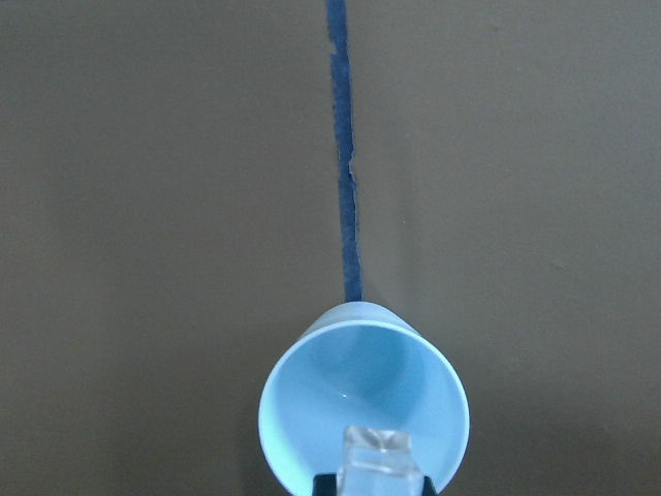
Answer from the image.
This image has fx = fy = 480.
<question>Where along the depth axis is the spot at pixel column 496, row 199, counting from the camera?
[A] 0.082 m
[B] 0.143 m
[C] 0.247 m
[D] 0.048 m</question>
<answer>[C] 0.247 m</answer>
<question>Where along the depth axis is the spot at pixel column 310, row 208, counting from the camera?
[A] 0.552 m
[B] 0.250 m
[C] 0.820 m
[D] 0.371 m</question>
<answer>[B] 0.250 m</answer>
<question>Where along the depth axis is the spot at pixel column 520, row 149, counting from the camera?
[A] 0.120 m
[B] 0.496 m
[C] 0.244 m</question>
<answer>[C] 0.244 m</answer>
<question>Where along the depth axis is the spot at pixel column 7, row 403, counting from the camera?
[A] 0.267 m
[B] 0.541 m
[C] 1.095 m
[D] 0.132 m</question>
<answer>[A] 0.267 m</answer>
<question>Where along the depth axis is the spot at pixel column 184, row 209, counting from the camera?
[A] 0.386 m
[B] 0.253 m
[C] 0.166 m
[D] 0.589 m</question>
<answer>[B] 0.253 m</answer>
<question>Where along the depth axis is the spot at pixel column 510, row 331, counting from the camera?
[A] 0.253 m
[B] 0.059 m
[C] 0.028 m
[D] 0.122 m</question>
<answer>[A] 0.253 m</answer>
